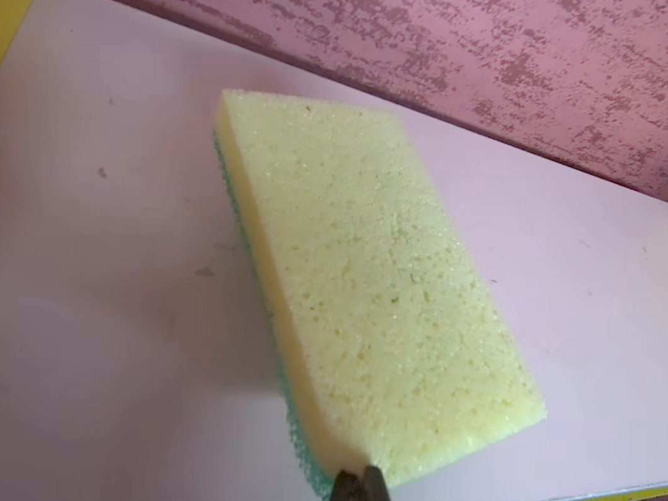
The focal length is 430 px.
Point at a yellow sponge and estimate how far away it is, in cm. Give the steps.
Location: (366, 280)
Opposite edges: (269, 94), (439, 468)
Size in the image = sqrt((439 - 269)**2 + (468 - 94)**2) = 411 px
Actual size ~ 11.7 cm
Distance = focal length * actual size / size in the image = 430 * 11.7 / 411 = 12.2 cm
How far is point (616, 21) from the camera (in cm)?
29.2
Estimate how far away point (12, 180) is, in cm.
12.8
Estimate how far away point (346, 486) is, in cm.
8.7
